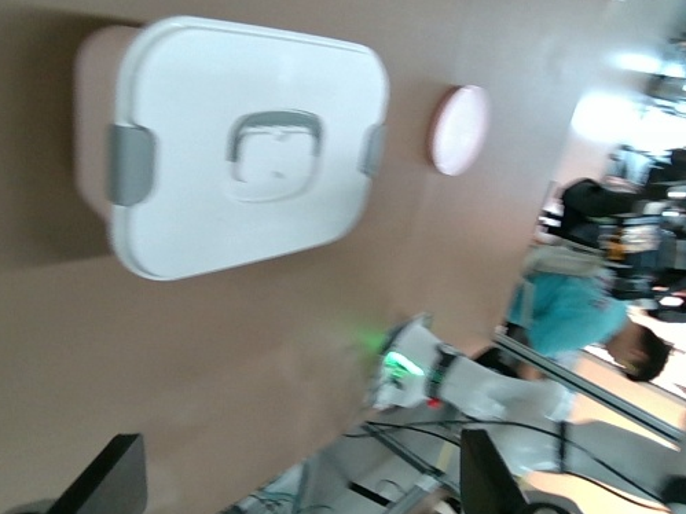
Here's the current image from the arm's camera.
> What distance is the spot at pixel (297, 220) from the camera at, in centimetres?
57 cm
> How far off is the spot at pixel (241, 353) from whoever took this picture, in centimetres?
81 cm
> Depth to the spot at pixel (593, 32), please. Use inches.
48 in
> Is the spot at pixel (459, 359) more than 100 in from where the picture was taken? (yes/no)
No
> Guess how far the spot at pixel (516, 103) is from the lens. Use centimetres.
111 cm
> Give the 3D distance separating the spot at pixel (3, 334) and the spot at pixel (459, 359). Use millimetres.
883 mm
